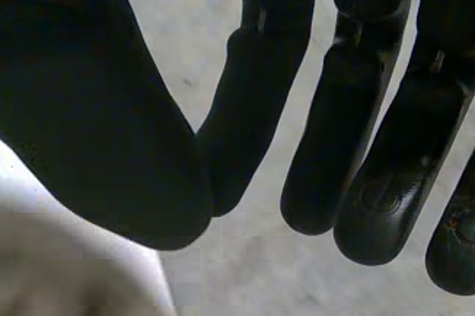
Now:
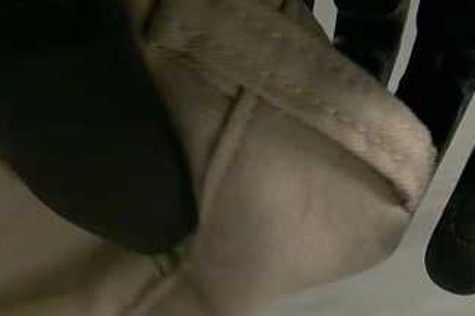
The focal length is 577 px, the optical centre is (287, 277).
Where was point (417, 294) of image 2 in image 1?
out of view
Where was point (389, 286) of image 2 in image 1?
out of view
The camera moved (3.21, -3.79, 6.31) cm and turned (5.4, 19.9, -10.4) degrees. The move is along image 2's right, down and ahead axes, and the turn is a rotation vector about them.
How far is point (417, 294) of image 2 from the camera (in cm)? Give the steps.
In image 1: out of view, so can't triangulate
Depth by eye: about 54.7 cm
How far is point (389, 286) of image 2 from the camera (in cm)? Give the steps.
In image 1: out of view, so can't triangulate
Depth by eye: about 54.9 cm
